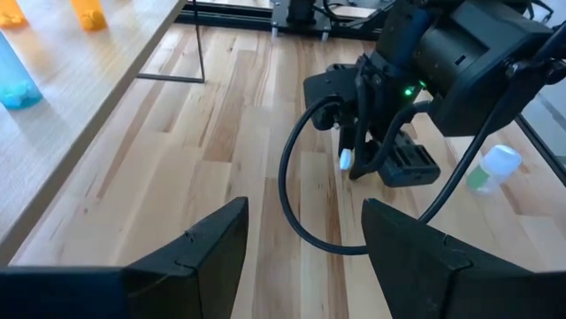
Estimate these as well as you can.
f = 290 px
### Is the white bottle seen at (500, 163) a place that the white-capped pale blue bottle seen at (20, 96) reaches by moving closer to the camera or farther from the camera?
Farther.

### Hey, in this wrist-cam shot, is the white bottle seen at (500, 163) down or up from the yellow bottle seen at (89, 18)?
Down.

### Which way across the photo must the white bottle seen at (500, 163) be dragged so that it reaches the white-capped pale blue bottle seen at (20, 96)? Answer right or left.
Left.

